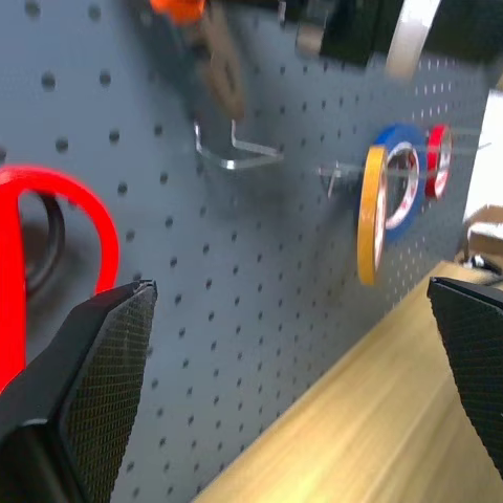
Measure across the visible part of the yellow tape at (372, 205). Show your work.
True size ≈ 10.6 cm
Endpoints: (367, 284), (377, 145)
Size in pixels = √((377 − 367)² + (284 − 145)²) = 139 px
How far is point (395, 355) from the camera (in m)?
0.44
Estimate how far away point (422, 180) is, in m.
0.43
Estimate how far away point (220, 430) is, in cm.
30.7
